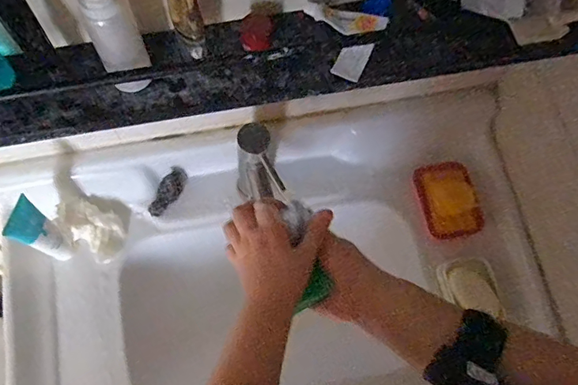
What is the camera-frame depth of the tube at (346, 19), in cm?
46.2
